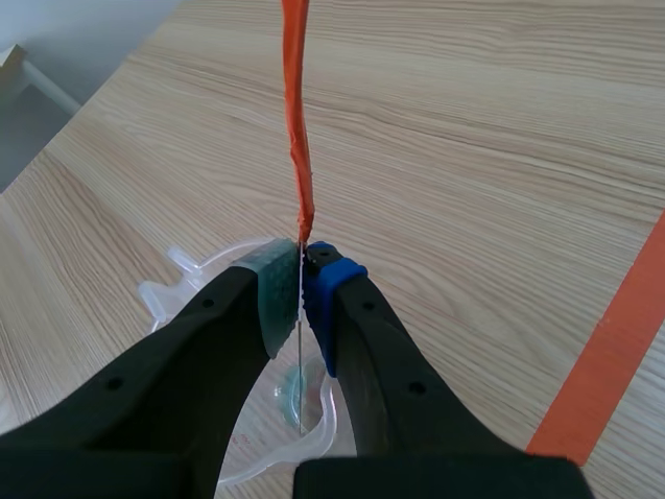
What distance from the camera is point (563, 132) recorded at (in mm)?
237

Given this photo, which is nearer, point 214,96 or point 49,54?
point 214,96

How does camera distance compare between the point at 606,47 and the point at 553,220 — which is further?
the point at 606,47

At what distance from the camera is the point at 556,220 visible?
0.21 meters

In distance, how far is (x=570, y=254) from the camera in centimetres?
20.4

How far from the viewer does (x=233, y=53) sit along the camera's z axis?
0.46 m

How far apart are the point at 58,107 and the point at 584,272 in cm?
124.2

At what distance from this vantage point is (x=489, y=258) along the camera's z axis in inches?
8.71

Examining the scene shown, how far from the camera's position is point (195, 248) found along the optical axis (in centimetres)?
32.7

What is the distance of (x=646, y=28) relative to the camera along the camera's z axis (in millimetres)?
246

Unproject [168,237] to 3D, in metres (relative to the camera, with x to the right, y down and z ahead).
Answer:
(-0.140, -0.010, 0.350)

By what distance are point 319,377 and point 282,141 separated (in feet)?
0.67

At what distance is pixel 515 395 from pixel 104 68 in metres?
1.17

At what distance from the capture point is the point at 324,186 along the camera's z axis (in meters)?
0.30

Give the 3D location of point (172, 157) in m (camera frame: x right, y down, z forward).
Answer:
(-0.159, -0.092, 0.408)

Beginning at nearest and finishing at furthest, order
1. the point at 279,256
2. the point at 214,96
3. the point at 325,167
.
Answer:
the point at 279,256 < the point at 325,167 < the point at 214,96

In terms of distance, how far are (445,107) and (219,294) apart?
247mm
